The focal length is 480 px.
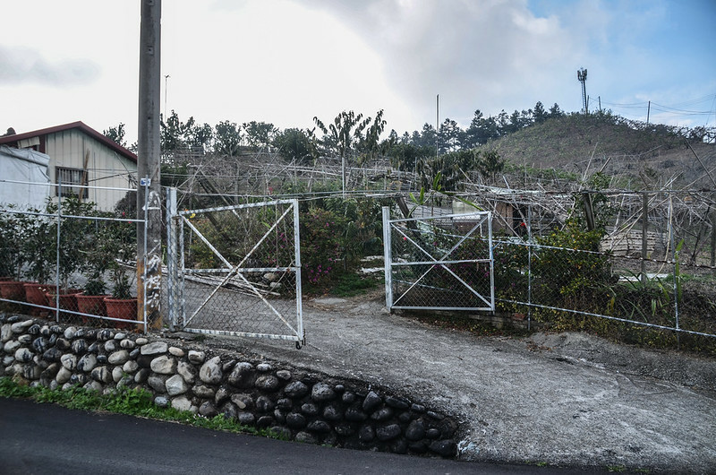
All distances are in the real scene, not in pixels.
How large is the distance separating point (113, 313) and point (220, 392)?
2162mm

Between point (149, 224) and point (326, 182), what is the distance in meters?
10.9

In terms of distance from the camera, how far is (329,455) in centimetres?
414

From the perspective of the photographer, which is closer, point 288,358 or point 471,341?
point 288,358

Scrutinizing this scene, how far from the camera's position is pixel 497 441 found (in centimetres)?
410

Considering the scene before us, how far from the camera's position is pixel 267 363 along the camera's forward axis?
5016 millimetres

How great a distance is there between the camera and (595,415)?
4.56 meters

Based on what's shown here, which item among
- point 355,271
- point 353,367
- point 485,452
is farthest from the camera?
point 355,271

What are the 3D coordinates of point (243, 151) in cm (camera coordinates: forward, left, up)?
(2186, 524, 393)

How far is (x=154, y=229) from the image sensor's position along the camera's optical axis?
600cm

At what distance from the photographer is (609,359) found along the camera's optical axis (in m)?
6.18

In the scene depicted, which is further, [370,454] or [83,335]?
[83,335]

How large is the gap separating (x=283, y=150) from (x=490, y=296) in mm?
23947

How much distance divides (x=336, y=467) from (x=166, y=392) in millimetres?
2365

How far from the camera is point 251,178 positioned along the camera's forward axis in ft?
54.0

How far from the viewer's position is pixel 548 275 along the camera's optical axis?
724 cm

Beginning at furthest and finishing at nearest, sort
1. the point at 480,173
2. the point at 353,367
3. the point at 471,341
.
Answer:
the point at 480,173
the point at 471,341
the point at 353,367

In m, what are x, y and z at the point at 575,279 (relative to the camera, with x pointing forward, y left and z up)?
(6.94, -3.16, -0.61)

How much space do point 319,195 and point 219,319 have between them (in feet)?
25.6

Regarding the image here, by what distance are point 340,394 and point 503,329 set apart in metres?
3.74

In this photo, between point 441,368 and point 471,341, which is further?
point 471,341

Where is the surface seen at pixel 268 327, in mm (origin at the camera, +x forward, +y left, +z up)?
(7027, 1328, -1328)

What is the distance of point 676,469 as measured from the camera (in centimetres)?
373
